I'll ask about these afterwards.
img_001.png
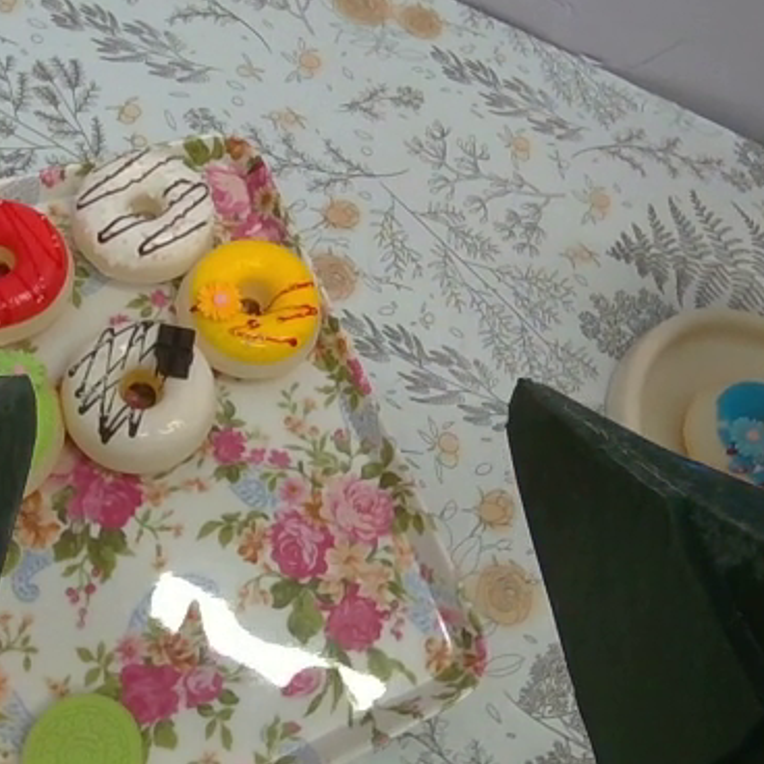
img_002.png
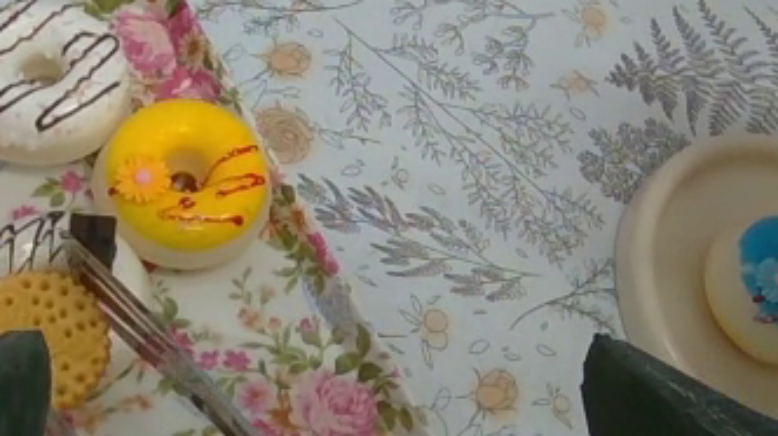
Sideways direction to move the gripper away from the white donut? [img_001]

right

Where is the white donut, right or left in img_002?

left

